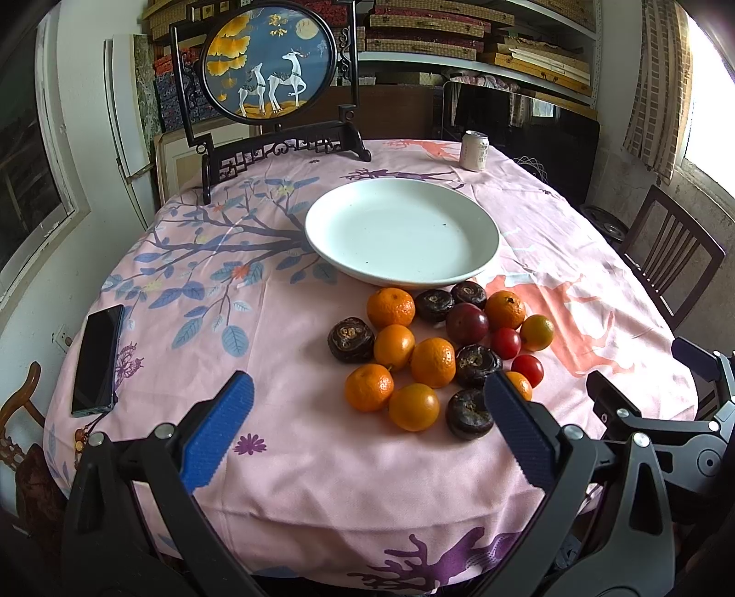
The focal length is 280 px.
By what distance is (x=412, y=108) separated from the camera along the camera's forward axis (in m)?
1.10

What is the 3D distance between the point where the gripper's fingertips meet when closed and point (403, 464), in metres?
0.10

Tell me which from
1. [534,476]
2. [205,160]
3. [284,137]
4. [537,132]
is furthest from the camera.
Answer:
[537,132]

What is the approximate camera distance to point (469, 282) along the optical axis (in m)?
0.29

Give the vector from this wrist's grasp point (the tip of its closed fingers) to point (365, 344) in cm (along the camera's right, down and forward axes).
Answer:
(-0.1, 1.0, 10.9)

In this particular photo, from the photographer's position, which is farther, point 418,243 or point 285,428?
point 418,243

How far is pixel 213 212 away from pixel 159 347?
1.005 ft

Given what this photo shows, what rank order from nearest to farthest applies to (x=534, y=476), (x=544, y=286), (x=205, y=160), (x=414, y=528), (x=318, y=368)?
(x=534, y=476)
(x=414, y=528)
(x=318, y=368)
(x=544, y=286)
(x=205, y=160)

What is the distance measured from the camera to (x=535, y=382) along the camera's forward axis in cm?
20.7

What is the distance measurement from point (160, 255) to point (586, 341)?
2.018 feet

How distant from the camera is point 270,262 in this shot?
34.1cm

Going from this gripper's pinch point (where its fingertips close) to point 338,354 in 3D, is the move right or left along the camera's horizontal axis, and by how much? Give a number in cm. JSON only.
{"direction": "left", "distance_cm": 2.5}

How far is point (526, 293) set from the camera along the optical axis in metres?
0.30

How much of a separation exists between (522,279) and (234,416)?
1.117 ft

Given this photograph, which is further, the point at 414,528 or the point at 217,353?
the point at 217,353

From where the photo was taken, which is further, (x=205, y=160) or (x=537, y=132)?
(x=537, y=132)

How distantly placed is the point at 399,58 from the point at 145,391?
1.45 metres

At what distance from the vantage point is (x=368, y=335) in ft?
0.80

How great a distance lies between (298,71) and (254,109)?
13.0cm

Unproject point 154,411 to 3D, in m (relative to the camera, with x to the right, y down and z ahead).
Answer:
(-0.200, 0.113, 0.191)

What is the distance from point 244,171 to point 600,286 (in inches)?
29.01

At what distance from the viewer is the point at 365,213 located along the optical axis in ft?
1.35

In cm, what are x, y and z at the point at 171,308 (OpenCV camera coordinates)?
(-24.2, 2.1, 28.6)

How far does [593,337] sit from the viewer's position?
249mm

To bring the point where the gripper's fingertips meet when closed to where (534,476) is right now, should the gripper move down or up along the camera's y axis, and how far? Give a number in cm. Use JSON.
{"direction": "down", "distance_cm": 2.1}

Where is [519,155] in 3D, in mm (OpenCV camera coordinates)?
(760, -681, 1147)

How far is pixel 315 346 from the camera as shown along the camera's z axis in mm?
256
